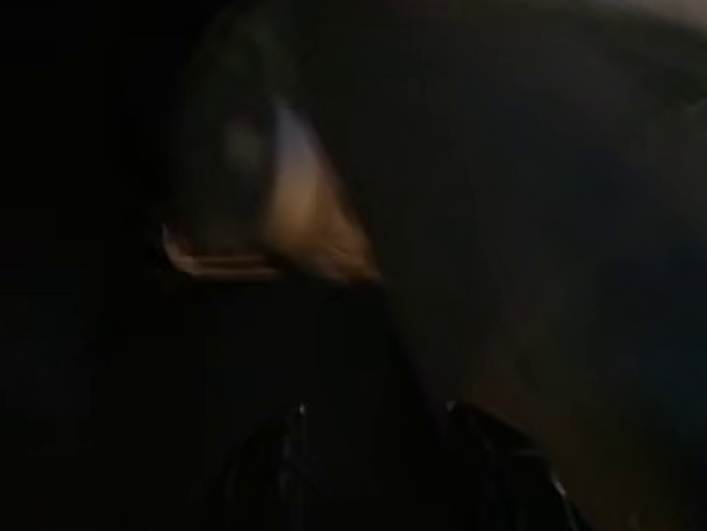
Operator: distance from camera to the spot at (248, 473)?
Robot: 8.7 cm
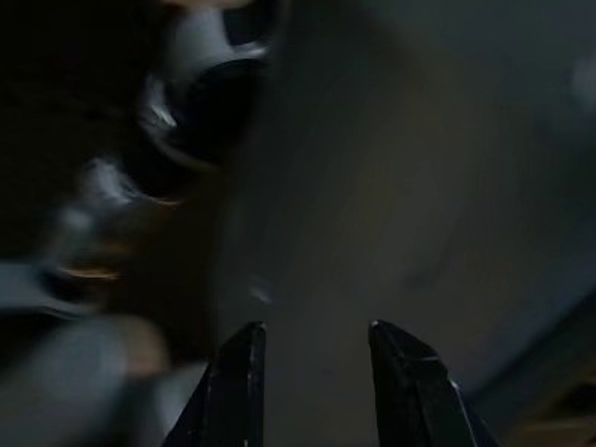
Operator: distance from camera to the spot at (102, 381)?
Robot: 40.3 cm
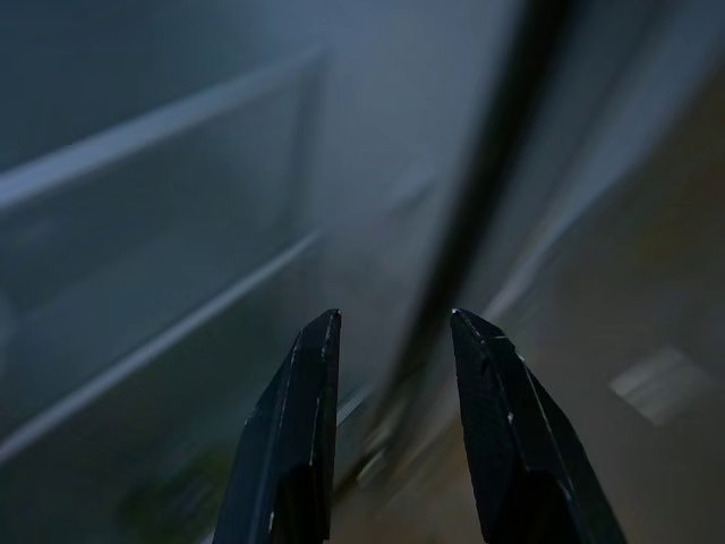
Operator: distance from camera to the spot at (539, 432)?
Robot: 7.1 cm
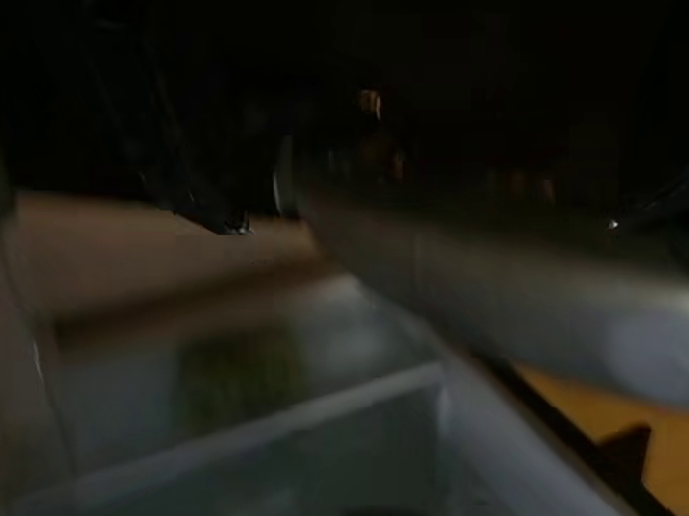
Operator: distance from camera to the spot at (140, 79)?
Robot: 7.7 cm
